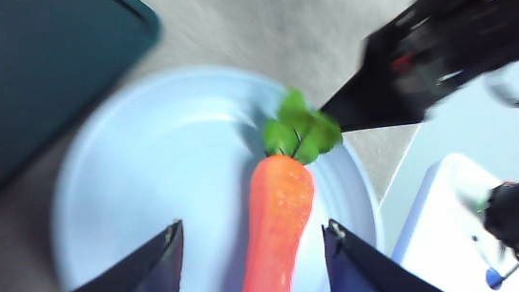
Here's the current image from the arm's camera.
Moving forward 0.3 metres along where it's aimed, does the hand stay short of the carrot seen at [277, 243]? no
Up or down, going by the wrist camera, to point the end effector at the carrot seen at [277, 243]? down
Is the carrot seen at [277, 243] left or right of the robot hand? right
